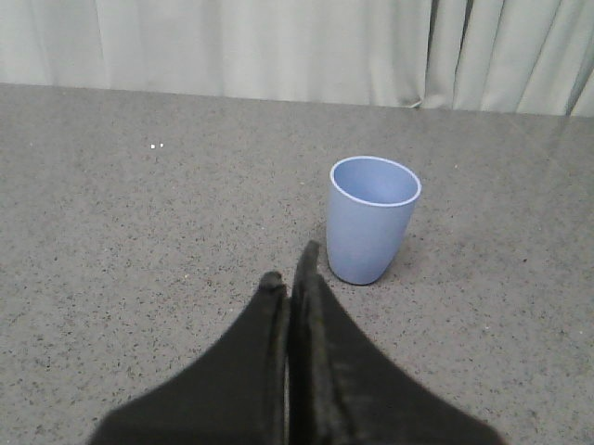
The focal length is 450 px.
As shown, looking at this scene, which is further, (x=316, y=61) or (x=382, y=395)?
(x=316, y=61)

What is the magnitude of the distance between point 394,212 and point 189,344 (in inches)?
7.67

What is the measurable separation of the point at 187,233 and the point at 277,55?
38.1cm

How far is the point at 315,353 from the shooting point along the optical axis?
0.081 metres

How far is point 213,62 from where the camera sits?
0.733 m

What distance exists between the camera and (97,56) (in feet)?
2.344

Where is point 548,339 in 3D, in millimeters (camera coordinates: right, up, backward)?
(219, -120, -400)

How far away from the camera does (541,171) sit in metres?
0.651

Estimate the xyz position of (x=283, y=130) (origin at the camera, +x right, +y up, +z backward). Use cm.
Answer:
(-2.1, 10.8, -68.7)

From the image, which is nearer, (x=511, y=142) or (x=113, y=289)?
(x=113, y=289)

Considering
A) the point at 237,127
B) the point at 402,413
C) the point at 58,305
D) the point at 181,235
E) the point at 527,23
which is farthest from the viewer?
the point at 527,23

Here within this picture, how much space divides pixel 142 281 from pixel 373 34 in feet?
1.716

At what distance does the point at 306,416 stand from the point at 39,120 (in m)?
0.692

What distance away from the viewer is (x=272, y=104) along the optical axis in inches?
29.89

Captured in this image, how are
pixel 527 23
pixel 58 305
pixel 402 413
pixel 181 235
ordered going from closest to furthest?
pixel 402 413 < pixel 58 305 < pixel 181 235 < pixel 527 23

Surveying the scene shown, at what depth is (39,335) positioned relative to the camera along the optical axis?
360 millimetres

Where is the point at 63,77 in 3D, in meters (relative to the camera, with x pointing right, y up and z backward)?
(-0.373, 0.199, -0.732)

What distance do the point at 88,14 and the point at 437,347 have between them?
651 mm

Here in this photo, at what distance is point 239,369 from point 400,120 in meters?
0.719

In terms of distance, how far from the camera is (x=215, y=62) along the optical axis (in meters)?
0.733

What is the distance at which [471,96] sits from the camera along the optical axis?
31.33 inches

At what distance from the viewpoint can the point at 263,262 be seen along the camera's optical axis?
44.6 cm

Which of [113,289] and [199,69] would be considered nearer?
[113,289]
